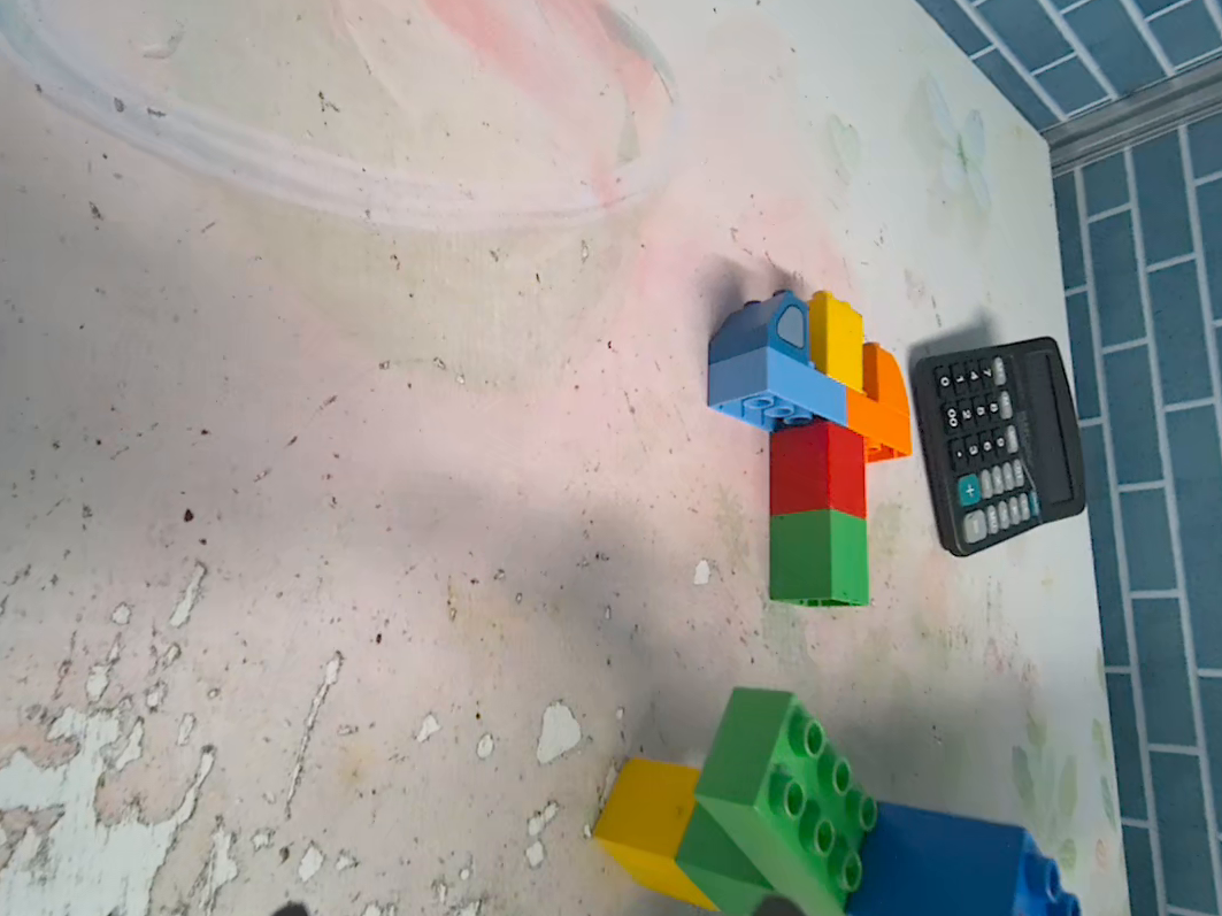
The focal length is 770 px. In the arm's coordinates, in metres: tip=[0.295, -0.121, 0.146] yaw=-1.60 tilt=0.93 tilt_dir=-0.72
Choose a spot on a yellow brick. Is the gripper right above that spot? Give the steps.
Yellow brick: at (654, 790)
Spot straight below the gripper: (188, 773)
Offset right in the image ≈ 0.155 m
Offset up in the image ≈ -0.019 m
Image right, in the arm's axes = (cos(yaw), sin(yaw)) = (cos(-1.60), sin(-1.60)) = (-0.029, -1.000)
Image up, in the arm's axes = (-sin(yaw), cos(yaw)) = (1.000, -0.029)
Move = offset right · image right + offset up · image up = 0.155 · (-0.029, -1.000) + (-0.019) · (1.000, -0.029) = (-0.023, -0.154) m
Goal = tip + move = (0.295, -0.121) + (-0.023, -0.154) = (0.272, -0.275) m
Distance to move = √((-0.023)² + (-0.154)²) = 0.156 m
Lined up (within 0.02 m)? 0.156 ≥ 0.02, so no
